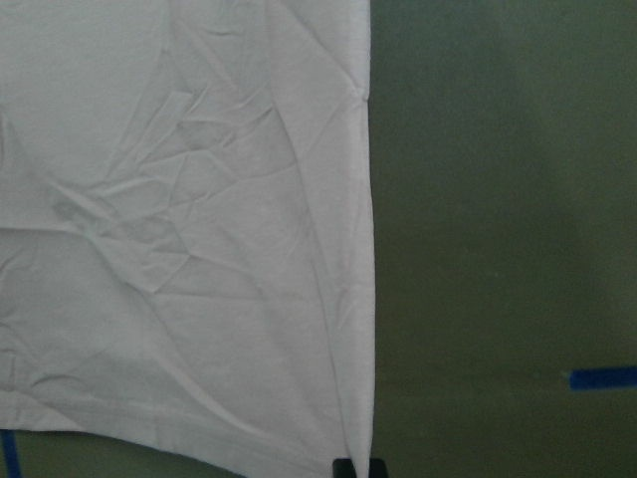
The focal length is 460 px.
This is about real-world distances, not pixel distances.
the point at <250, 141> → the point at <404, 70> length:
8.8 centimetres.
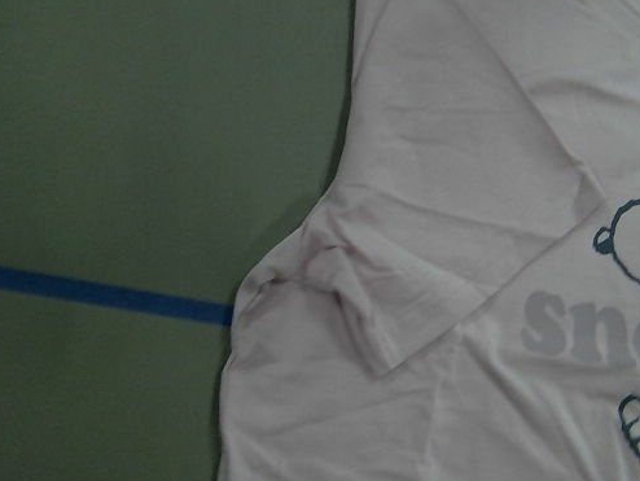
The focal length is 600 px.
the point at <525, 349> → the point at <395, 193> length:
10.6 centimetres.
